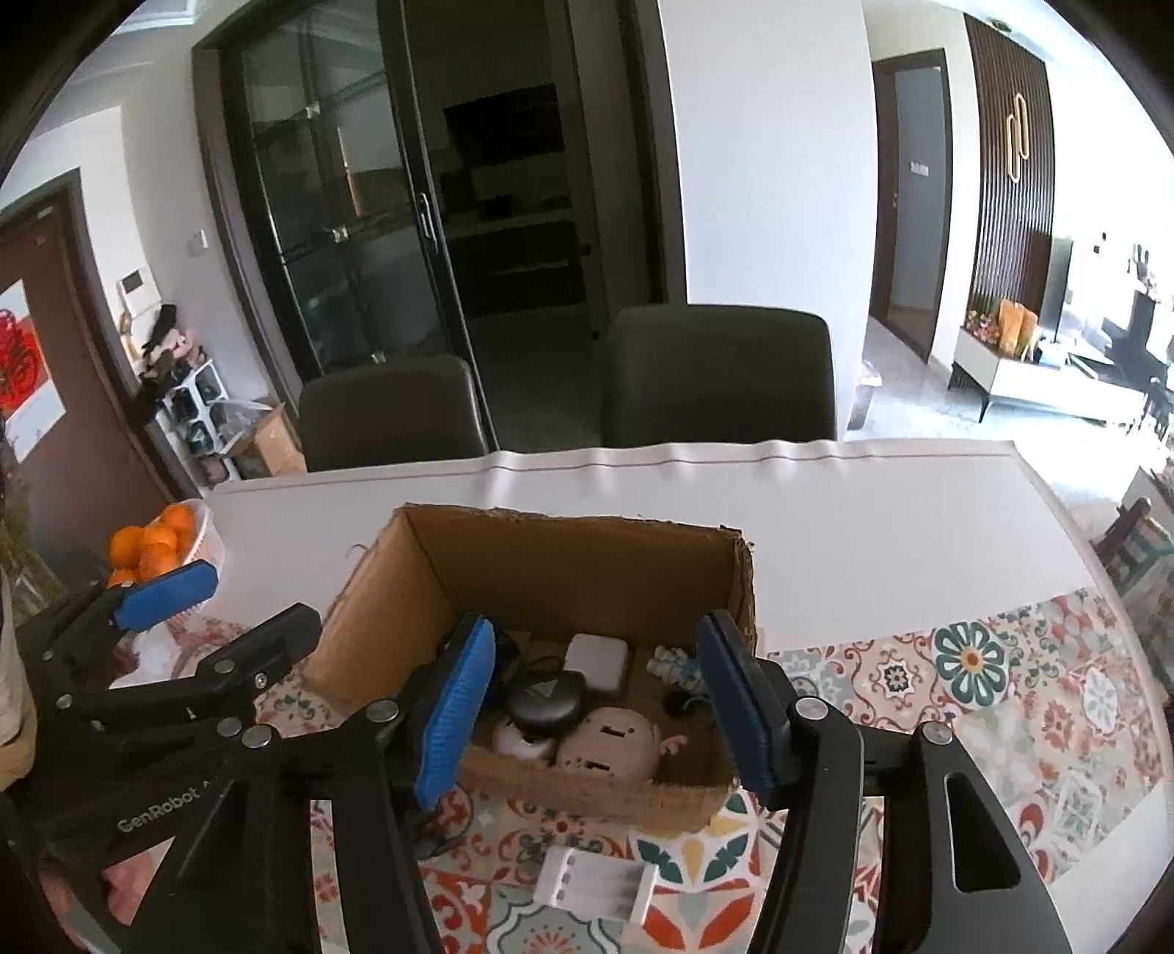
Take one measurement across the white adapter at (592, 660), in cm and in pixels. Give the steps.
True size ~ 4.8 cm
Opposite edges: (565, 653), (626, 670)
Size in pixels = sqrt((626 - 565)**2 + (670 - 653)**2) = 63 px
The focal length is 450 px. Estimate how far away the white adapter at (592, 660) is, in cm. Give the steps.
Distance = focal length * true size / size in pixels = 450 * 4.8 / 63 = 34.3 cm
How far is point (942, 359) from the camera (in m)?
2.044
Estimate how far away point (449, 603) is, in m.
0.370
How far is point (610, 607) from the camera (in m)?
0.320
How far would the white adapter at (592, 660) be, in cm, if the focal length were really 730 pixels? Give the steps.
Distance = focal length * true size / size in pixels = 730 * 4.8 / 63 = 55.6 cm
